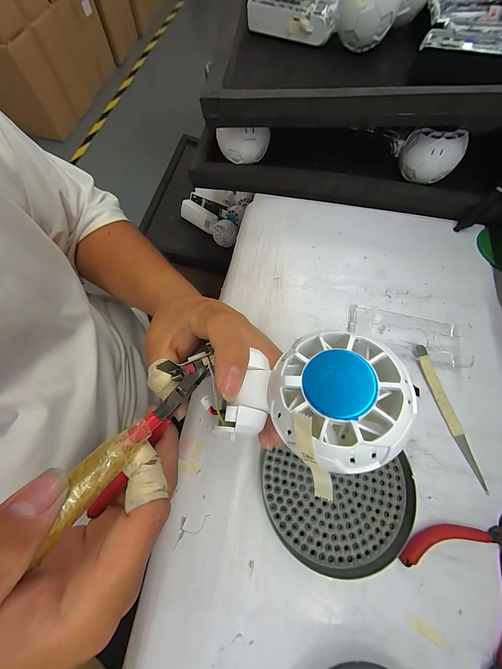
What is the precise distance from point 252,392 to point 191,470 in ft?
0.414

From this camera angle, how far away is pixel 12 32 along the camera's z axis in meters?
1.066

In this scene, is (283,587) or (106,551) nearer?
(106,551)

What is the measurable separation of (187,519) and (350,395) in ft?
0.583

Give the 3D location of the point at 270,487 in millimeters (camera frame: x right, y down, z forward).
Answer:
(15, 119, 191)

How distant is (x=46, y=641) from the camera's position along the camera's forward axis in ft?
0.291

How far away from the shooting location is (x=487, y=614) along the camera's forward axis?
17.4 cm

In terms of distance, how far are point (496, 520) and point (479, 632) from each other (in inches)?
2.88

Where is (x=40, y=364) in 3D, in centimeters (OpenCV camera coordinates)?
(-18.6, 2.7, 21.5)

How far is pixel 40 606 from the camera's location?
3.68 inches

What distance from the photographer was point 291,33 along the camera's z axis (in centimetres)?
29.4

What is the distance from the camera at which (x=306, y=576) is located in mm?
181

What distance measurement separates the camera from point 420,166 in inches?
11.05

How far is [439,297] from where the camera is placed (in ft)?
0.868

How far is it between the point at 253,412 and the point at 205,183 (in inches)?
12.30

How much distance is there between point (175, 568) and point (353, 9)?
54.8cm

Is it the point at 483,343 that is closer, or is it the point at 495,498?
the point at 495,498

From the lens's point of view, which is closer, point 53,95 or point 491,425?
point 491,425

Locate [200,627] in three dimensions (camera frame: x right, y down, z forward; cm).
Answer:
(-3.5, 20.1, 16.8)

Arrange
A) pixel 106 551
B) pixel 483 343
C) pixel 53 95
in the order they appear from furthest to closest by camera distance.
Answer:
pixel 53 95, pixel 483 343, pixel 106 551

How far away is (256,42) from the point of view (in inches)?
12.27

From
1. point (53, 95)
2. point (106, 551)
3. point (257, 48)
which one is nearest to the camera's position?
point (106, 551)
